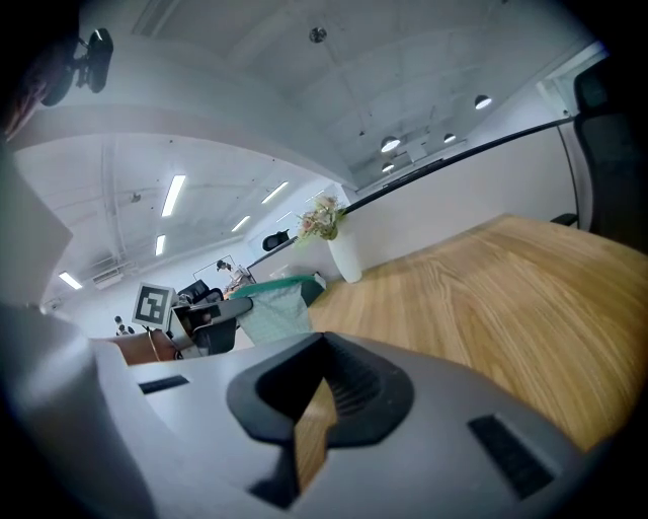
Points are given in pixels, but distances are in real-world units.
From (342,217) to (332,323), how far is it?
32.8 cm

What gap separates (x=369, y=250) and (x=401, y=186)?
0.260 metres

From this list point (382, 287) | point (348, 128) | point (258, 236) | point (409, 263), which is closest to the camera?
point (382, 287)

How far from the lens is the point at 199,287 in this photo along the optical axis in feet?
4.015

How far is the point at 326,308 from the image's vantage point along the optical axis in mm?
452

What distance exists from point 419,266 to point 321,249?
0.378 m

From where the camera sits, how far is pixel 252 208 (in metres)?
5.188

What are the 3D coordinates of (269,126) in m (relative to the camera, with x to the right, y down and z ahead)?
(-0.653, -1.586, 1.451)

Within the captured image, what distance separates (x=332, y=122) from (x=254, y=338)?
4280mm

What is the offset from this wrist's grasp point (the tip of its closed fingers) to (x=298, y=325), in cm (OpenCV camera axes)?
(-4.0, 7.2, 15.6)

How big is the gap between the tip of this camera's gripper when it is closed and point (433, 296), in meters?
0.276

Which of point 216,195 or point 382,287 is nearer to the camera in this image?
point 382,287

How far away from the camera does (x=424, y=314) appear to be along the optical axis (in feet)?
0.771

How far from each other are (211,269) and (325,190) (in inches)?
168.07

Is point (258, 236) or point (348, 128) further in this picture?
point (258, 236)

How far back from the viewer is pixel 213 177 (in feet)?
10.078

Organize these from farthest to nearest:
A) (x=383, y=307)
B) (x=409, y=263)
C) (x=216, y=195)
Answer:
(x=216, y=195)
(x=409, y=263)
(x=383, y=307)

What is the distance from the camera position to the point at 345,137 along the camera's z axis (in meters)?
3.584

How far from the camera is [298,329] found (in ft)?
0.857

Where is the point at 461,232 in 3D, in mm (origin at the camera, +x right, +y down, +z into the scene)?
(480, -87, 425)

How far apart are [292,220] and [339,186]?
1.968 metres

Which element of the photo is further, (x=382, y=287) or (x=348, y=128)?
(x=348, y=128)

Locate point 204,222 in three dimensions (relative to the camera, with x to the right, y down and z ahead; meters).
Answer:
(-4.149, -1.211, 4.426)

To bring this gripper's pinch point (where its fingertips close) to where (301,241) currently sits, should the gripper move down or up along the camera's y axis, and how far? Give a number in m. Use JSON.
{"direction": "up", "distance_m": 0.102}

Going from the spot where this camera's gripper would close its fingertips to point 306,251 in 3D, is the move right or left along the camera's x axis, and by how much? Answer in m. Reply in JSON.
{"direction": "left", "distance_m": 0.071}

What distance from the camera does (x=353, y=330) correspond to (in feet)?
0.976

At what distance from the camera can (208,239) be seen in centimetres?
478.8
